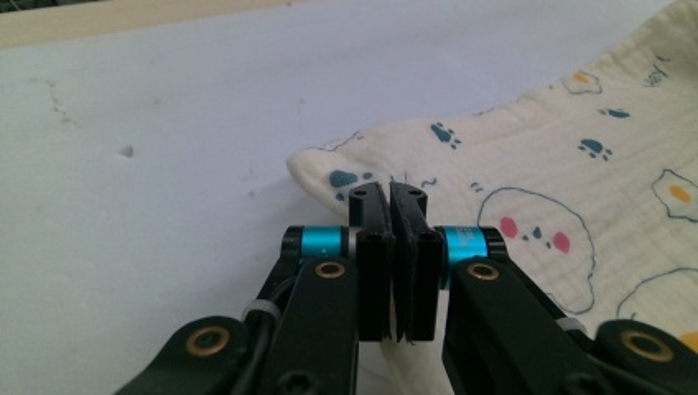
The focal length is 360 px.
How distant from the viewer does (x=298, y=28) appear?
227 millimetres

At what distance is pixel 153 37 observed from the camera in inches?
8.07

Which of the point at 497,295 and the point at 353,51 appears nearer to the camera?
the point at 497,295

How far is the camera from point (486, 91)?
21.4 centimetres

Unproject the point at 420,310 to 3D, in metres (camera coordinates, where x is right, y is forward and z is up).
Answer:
(0.016, 0.079, -0.025)

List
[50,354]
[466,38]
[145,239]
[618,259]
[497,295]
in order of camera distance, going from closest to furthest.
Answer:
[497,295], [50,354], [145,239], [618,259], [466,38]

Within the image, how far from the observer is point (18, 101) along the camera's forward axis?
16.6cm

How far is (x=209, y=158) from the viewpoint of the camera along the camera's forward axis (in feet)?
0.528

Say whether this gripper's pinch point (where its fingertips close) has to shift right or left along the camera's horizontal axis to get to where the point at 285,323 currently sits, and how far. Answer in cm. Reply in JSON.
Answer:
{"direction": "left", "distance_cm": 2.0}

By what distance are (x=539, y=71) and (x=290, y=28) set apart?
0.539ft

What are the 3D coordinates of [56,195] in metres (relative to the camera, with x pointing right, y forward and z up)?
(-0.117, 0.141, 0.001)

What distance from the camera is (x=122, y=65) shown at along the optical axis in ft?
0.617

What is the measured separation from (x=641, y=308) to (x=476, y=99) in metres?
0.129

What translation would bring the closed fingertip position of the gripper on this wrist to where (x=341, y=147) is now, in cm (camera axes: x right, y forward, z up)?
(-1.3, 5.4, 3.1)

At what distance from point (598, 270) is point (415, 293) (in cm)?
11.9

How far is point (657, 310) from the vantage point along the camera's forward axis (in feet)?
0.478

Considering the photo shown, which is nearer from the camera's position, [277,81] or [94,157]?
[94,157]

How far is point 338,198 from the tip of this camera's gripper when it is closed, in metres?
0.029

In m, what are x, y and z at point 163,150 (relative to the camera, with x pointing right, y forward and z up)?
(-0.083, 0.160, 0.021)

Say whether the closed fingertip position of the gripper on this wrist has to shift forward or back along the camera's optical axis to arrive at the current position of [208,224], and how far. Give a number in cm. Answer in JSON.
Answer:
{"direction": "forward", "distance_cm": 2.9}

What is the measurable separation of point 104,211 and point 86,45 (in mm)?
114

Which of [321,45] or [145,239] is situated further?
[321,45]

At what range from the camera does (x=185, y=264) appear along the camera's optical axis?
0.132 meters

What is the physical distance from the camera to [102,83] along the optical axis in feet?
0.588

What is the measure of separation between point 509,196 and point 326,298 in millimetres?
135

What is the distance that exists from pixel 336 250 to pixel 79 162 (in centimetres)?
13.4

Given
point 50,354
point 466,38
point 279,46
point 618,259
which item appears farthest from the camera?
point 466,38
